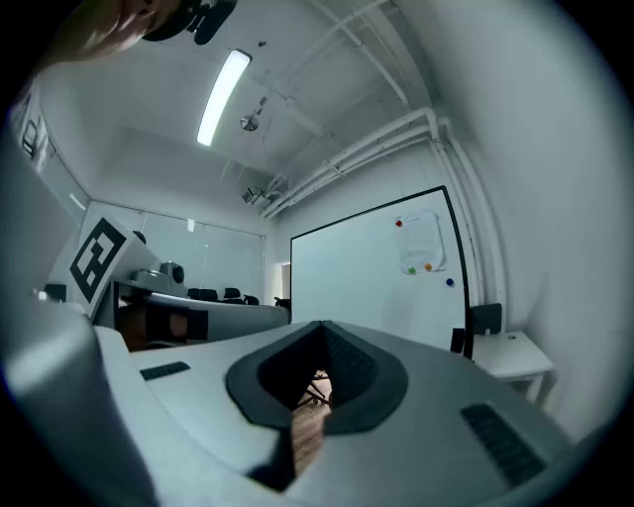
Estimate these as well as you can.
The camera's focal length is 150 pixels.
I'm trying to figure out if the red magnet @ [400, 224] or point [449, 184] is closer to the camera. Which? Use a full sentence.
Of point [449, 184] and the red magnet @ [400, 224], the one nearer the lens is the red magnet @ [400, 224].
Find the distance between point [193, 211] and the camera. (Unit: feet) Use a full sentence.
In this image, the depth of point [193, 211] is roughly 7 ft.
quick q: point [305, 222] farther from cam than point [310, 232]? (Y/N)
Y
